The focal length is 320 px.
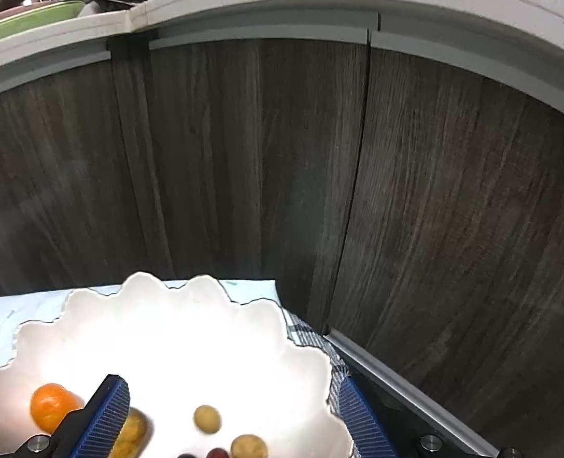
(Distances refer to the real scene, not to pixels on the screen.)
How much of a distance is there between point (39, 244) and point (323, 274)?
44.1 centimetres

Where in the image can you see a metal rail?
(462, 430)

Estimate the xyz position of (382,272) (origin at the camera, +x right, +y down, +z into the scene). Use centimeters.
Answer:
(9.6, 3.8, 29.2)

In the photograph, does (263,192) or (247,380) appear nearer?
(247,380)

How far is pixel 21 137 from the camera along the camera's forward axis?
0.333 meters

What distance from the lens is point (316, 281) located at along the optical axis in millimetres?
363

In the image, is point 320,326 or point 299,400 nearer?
point 299,400

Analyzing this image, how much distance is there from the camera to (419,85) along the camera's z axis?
203 mm

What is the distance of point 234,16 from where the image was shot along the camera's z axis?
282 millimetres

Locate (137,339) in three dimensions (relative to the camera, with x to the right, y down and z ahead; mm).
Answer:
(-130, 97, 254)

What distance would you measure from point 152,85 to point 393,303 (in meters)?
0.452

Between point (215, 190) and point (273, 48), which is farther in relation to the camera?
point (215, 190)

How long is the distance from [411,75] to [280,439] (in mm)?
283

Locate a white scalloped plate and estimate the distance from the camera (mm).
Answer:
(176, 338), 259 mm

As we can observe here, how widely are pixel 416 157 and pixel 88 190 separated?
0.473m

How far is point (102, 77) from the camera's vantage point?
0.400m

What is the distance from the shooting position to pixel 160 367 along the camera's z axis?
25.0 centimetres

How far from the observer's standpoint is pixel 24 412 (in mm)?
167

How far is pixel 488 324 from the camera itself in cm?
22.3
